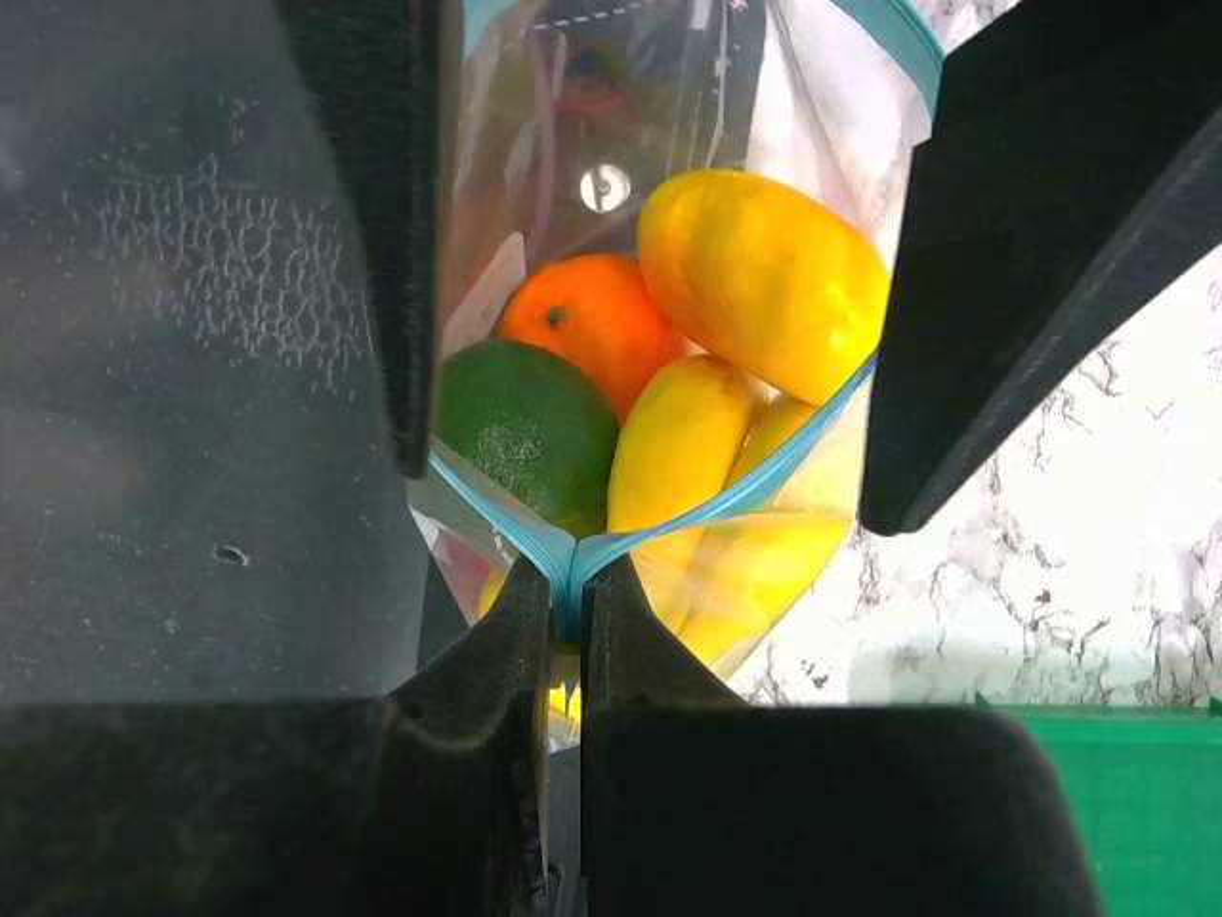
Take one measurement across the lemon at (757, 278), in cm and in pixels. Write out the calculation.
Actual size: about 5.0 cm
Opposite edges: (714, 352), (807, 196)
Size in pixels = sqrt((807 - 714)^2 + (352 - 196)^2) = 182 px
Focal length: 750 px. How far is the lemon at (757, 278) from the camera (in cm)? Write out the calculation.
Distance from the camera = focal length * actual size / size in pixels = 750 * 5.0 / 182 = 20.6 cm
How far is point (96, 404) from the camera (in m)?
0.50
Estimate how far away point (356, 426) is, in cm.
47.3
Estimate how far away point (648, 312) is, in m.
0.26
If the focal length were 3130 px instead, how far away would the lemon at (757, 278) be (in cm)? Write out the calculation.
Distance from the camera = focal length * actual size / size in pixels = 3130 * 5.0 / 182 = 86.0 cm
